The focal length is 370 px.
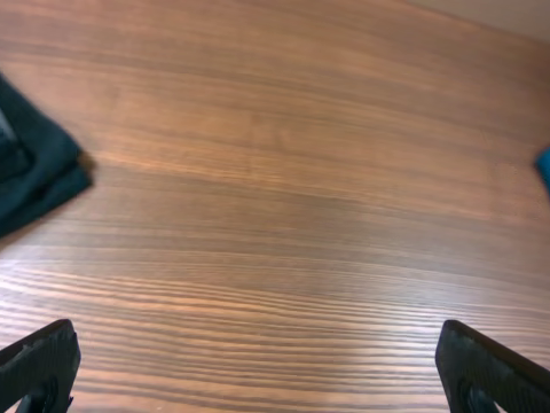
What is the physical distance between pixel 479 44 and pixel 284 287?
56.9 cm

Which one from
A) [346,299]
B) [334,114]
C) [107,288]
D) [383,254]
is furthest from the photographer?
[334,114]

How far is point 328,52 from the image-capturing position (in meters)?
0.547

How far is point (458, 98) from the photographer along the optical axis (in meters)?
0.597

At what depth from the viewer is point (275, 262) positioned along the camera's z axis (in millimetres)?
415

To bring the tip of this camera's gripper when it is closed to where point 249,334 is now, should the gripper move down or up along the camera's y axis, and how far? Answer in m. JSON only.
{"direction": "down", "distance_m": 0.097}

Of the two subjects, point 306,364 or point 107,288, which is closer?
point 107,288

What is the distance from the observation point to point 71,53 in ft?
1.397

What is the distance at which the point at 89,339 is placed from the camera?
0.335 meters

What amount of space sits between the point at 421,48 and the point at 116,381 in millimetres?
629

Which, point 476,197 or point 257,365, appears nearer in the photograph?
point 257,365

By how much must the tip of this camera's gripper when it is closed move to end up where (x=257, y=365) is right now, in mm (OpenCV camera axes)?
(-13, 126, 277)

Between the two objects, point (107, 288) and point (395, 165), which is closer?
point (107, 288)

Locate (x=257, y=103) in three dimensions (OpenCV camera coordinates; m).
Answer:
(-0.023, -0.132, 0.479)

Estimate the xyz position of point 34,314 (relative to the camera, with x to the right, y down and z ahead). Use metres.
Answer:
(-0.219, 0.099, 0.328)

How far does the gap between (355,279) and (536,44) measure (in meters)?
0.621

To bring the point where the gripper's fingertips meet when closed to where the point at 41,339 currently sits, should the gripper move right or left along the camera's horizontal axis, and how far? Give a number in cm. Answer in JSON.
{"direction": "left", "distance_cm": 4.6}

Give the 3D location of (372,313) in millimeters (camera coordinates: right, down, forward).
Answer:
(112, 122, 428)

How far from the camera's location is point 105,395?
32.5 cm

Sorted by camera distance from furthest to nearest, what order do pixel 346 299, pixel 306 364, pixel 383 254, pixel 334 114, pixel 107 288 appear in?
pixel 334 114
pixel 383 254
pixel 346 299
pixel 306 364
pixel 107 288

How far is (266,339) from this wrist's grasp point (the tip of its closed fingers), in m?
0.307

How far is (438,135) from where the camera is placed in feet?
1.823

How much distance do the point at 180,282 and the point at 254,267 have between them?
3.18 inches

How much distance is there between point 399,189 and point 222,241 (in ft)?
0.817

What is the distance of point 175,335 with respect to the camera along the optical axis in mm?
358

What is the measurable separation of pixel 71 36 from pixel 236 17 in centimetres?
21.6

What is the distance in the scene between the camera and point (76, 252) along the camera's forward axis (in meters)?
0.356
